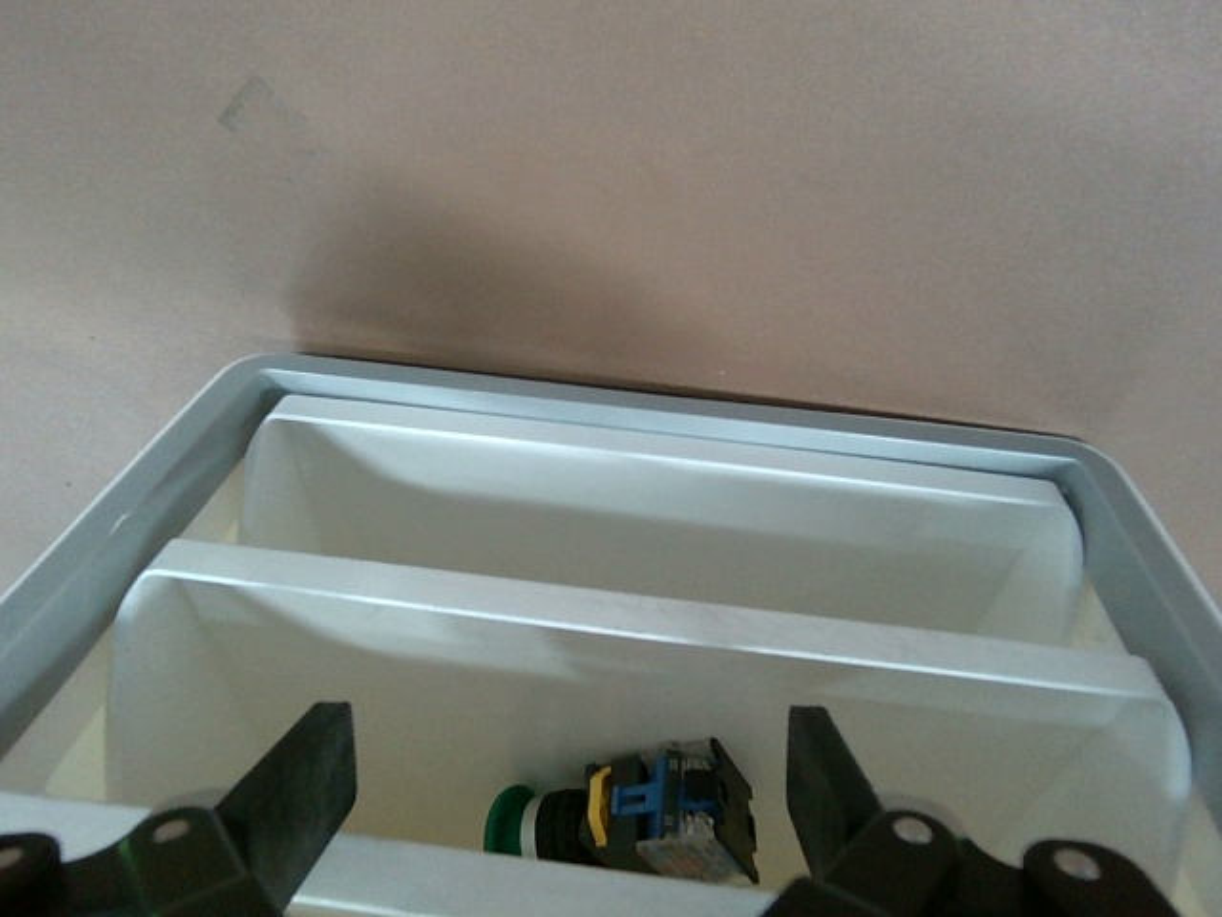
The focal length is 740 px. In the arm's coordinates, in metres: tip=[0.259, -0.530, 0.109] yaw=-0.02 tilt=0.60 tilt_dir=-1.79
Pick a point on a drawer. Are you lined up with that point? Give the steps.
Drawer: at (631, 631)
Spot straight below the gripper: (587, 653)
Offset right in the image ≈ 0.011 m
Offset up in the image ≈ 0.011 m
Image right, in the arm's axes = (cos(yaw), sin(yaw)) = (cos(-0.02), sin(-0.02)) = (1.000, -0.020)
Image up, in the arm's axes = (-sin(yaw), cos(yaw)) = (0.020, 1.000)
Move = offset right × image right + offset up × image up = 0.011 × (1.000, -0.020) + 0.011 × (0.020, 1.000) = (0.011, 0.011) m
New position = tip + move = (0.259, -0.530) + (0.011, 0.011) = (0.270, -0.519) m
Length of the move = √(0.011² + 0.011²) = 0.016 m
Lined up (within 0.02 m)? 0.016 < 0.02, so yes
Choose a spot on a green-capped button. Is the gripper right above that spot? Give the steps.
Green-capped button: at (638, 810)
Spot straight below the gripper: (587, 653)
Offset right in the image ≈ 0.014 m
Offset up in the image ≈ -0.056 m
Image right, in the arm's axes = (cos(yaw), sin(yaw)) = (cos(-0.02), sin(-0.02)) = (1.000, -0.020)
Image up, in the arm's axes = (-sin(yaw), cos(yaw)) = (0.020, 1.000)
Move = offset right × image right + offset up × image up = 0.014 × (1.000, -0.020) + (-0.056) × (0.020, 1.000) = (0.013, -0.056) m
New position = tip + move = (0.259, -0.530) + (0.013, -0.056) = (0.272, -0.586) m
Length of the move = √(0.013² + (-0.056)²) = 0.057 m
Lined up (within 0.02 m)? 0.057 ≥ 0.02, so no
